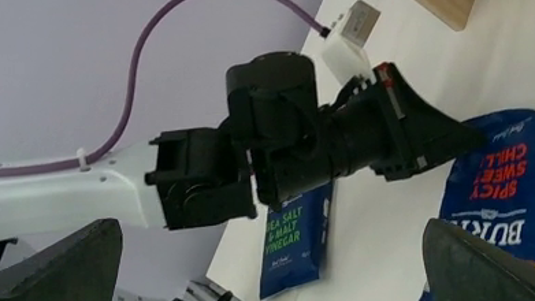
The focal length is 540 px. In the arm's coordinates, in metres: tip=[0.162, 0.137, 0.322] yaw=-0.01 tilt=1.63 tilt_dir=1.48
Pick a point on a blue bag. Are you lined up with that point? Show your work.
Blue bag: at (512, 189)
Where the gripper would land if lowered vertically: below the image
Error right in the image ≈ -0.051 m
Error up in the image ≈ 0.202 m
Image right, in the arm's axes = (cos(yaw), sin(yaw)) = (cos(-0.01), sin(-0.01)) = (1.000, -0.010)
Image up, in the arm's axes = (-sin(yaw), cos(yaw)) = (0.010, 1.000)
Move = error right · image right + error up · image up = -0.051 · (1.000, -0.010) + 0.202 · (0.010, 1.000) = (-0.049, 0.203) m
Target = tip + move = (0.162, 0.137) + (-0.049, 0.203) = (0.113, 0.340) m
Length of the move = √((-0.049)² + 0.203²) = 0.209 m
Lined up (within 0.02 m)? 0.209 ≥ 0.02, so no
